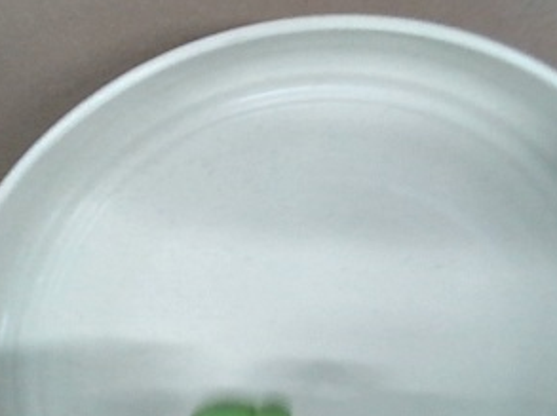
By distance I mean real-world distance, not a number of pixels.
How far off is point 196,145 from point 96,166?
0.025 metres

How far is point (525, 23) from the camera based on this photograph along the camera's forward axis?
7.30 inches

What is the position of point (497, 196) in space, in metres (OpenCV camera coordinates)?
(0.056, -0.003, 0.188)

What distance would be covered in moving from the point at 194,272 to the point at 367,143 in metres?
0.056

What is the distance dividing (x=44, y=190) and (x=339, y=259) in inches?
2.98

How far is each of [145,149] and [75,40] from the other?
0.107ft

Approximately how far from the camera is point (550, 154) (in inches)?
7.05

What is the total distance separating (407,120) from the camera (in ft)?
0.592

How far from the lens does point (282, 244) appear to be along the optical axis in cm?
19.1

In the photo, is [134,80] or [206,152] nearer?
[134,80]

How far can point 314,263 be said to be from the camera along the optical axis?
0.634 ft

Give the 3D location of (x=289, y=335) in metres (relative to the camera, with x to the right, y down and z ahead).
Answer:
(0.003, 0.034, 0.198)

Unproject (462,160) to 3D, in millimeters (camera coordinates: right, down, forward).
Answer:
(46, -12, 184)

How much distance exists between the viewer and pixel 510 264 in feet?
0.637

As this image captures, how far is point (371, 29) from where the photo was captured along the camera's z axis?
163 millimetres

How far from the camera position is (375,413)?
0.673 ft

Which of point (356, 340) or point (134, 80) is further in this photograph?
point (356, 340)

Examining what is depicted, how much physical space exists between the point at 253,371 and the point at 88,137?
7.8 cm

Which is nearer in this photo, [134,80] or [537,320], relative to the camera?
[134,80]

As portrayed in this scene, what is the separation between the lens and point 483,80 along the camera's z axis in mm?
171
